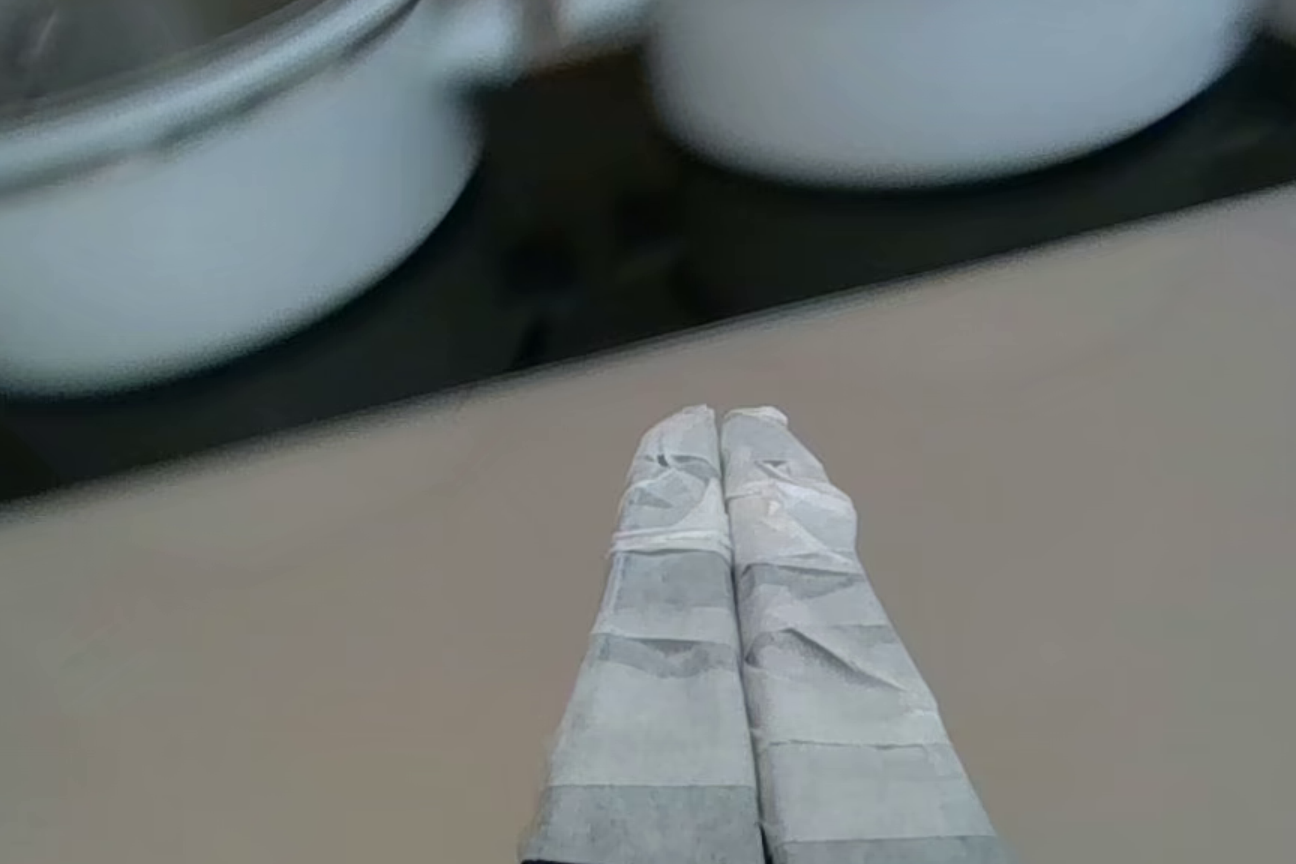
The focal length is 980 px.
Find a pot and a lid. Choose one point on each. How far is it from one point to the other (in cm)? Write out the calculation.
Pot: at (857, 65), depth ≈ 43.8 cm
Lid: at (131, 32), depth ≈ 57.6 cm
Difference across the image ≈ 41.1 cm
Depth difference = 57.6 - 43.8 = 13.8 cm
Distance = √(difference across the image² + depth difference²) = √(41.1² + 13.8²) = 43.4 cm
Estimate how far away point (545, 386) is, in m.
0.419
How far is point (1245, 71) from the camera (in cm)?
50.8
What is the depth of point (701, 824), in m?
0.079
